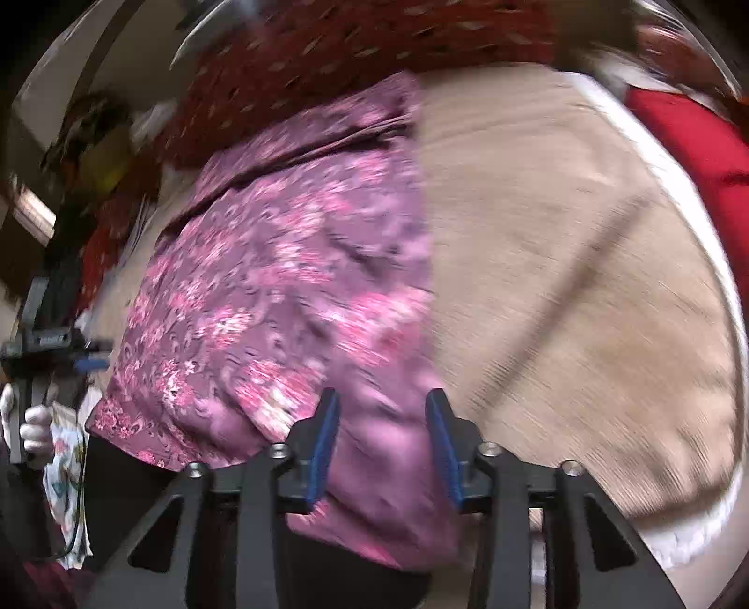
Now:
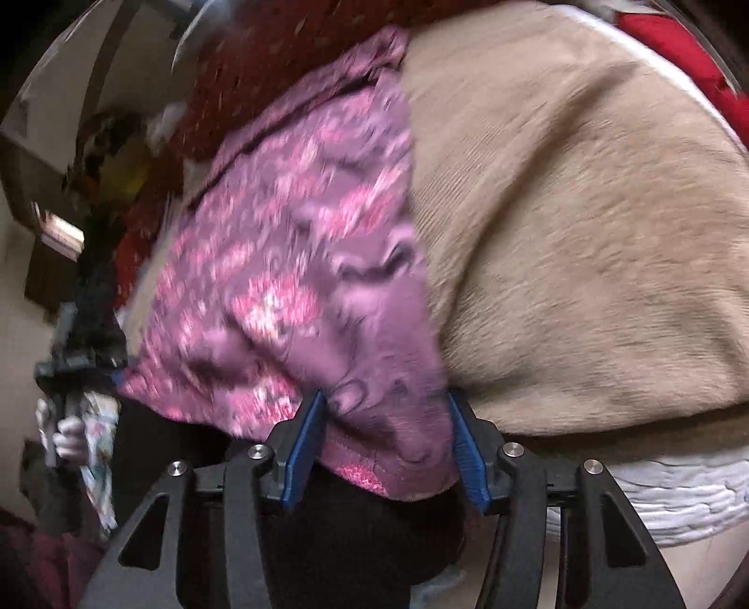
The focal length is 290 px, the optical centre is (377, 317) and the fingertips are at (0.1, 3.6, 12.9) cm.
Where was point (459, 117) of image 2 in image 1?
[481, 228]
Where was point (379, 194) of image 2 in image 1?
[400, 313]
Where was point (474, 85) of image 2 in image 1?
[496, 188]
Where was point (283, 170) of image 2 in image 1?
[281, 229]
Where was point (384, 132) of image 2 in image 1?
[402, 227]
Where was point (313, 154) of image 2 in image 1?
[316, 222]
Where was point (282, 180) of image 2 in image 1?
[281, 244]
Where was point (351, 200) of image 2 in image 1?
[366, 305]
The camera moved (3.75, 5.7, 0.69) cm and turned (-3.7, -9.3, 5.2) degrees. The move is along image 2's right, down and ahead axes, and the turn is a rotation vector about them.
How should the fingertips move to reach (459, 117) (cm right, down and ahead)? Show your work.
Match in image 1: (481, 228)
Lens distortion: too large to triangulate
Depth by eye ≈ 15.0 cm
Right of the camera ≈ 5.3 cm
Down from the camera ≈ -13.1 cm
Offset = (right, down, depth) - fingertips = (5.3, -13.1, 15.0) - (0.1, 3.6, 12.9) = (5.2, -16.7, 2.1) cm
Between the fingers? no
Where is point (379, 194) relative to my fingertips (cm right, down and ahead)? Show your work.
Match in image 1: (400, 313)
Lens distortion: too large to triangulate
Depth by eye ≈ 15.8 cm
Right of the camera ≈ 0.1 cm
Down from the camera ≈ -7.2 cm
Offset = (right, down, depth) - fingertips = (0.1, -7.2, 15.8) - (0.1, 3.6, 12.9) = (0.0, -10.8, 2.9) cm
Between the fingers? no
